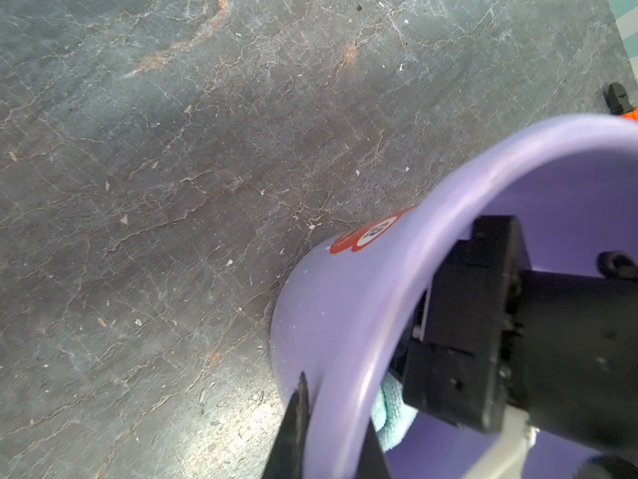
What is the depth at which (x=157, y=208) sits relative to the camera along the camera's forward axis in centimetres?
22.4

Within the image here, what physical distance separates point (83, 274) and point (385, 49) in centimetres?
31.1

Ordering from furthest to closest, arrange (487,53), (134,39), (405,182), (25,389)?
(487,53), (405,182), (134,39), (25,389)

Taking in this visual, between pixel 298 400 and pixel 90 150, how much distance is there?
0.225 metres

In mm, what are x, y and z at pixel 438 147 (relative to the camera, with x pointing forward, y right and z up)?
(310, 122, 88)

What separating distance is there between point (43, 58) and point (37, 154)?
6.2 cm

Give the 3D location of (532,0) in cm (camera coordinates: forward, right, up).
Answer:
(37.6, 26.6, 27.9)

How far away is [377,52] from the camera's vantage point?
0.294 m

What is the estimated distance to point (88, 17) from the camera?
21.9 cm

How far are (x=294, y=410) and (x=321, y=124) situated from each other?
0.777 feet

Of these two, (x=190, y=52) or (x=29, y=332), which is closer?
(x=29, y=332)

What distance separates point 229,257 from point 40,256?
11.8cm

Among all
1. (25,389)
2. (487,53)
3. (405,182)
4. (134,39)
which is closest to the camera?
(25,389)

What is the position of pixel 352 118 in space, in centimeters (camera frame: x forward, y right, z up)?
(28.0, 3.1, 10.4)

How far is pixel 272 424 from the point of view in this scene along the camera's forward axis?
0.237 metres

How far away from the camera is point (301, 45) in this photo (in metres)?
0.269

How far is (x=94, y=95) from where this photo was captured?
0.711ft

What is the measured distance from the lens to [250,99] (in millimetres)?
251

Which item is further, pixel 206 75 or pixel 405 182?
pixel 405 182

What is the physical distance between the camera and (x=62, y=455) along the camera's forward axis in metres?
0.195

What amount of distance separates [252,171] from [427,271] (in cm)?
20.4

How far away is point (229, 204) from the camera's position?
24.0cm

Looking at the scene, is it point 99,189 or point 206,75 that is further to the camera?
point 206,75
